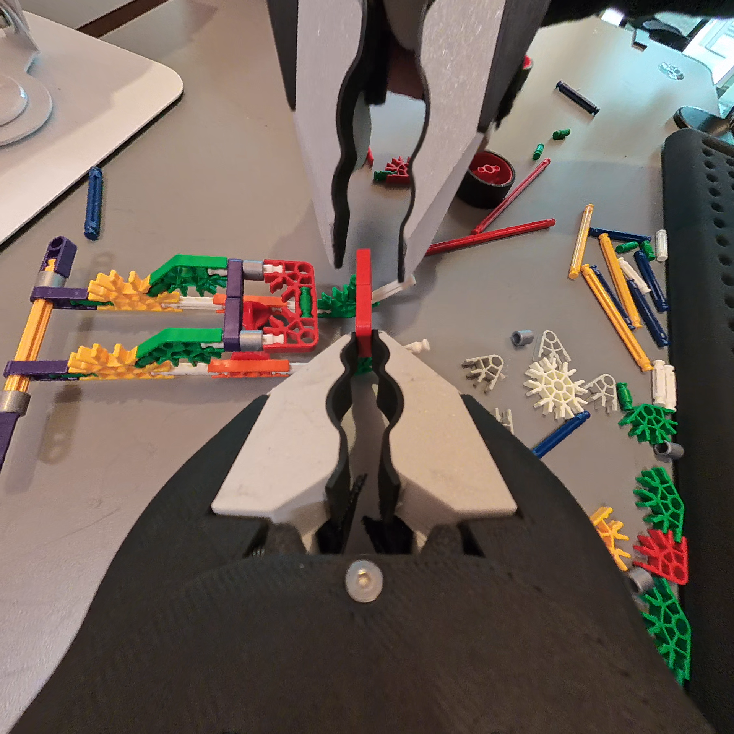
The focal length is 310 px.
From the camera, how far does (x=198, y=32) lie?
27.6 centimetres

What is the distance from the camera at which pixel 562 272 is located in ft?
0.755

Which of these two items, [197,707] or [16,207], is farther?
[16,207]

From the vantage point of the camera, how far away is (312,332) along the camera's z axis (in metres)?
0.138

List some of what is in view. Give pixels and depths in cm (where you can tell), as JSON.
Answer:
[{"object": "grey tabletop", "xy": [198, 436]}, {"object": "blue rod", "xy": [94, 202], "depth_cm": 18.3}, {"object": "white snowflake connector", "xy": [554, 387], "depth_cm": 18.3}, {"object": "black wheel", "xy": [486, 181], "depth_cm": 23.9}]

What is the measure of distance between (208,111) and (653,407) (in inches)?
14.80

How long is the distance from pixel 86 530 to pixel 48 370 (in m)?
0.069

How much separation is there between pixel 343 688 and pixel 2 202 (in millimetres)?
280

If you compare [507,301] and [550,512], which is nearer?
[550,512]

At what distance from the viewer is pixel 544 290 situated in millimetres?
221

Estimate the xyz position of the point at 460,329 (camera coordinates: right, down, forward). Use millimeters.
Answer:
(59, -24, 197)

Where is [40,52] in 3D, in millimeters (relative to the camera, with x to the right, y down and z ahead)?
(-241, -232, 227)

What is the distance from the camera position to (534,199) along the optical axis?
25.9 cm

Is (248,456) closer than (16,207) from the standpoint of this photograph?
Yes

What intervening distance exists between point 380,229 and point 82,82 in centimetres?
24.1

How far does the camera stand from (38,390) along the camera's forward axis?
0.145 m

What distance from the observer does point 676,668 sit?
0.448 ft

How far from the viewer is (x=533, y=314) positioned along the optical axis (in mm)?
210
